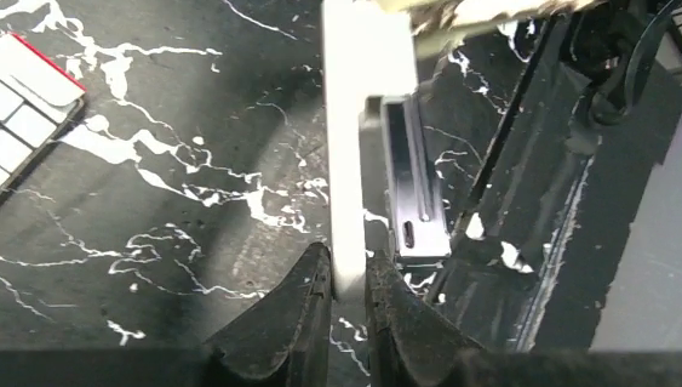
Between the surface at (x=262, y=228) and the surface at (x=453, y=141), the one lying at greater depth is the surface at (x=453, y=141).
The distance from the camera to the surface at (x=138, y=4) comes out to 24 cm.
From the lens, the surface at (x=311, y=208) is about 27 cm away.
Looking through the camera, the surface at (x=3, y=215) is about 22 cm away.
